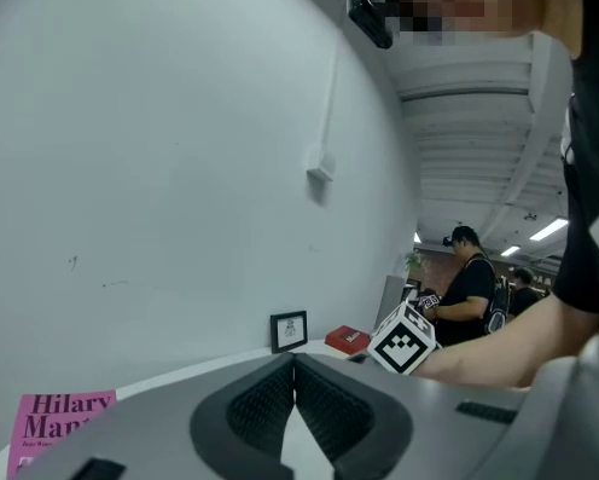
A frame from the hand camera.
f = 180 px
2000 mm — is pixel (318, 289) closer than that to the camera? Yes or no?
Yes.
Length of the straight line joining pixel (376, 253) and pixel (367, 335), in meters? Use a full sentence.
A string stretched from pixel (376, 253) to pixel (367, 335) would measure 0.524 m.
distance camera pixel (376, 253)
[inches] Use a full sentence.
The estimated depth of pixel (376, 253) from the camera is 40.7 in.
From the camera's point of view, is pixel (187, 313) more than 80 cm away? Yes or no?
No.
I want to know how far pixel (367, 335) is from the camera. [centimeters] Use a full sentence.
The camera is separated from pixel (367, 335) by 64.1 cm.
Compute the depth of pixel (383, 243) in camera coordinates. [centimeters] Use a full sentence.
The distance from the camera to pixel (383, 243) is 111.0 cm.
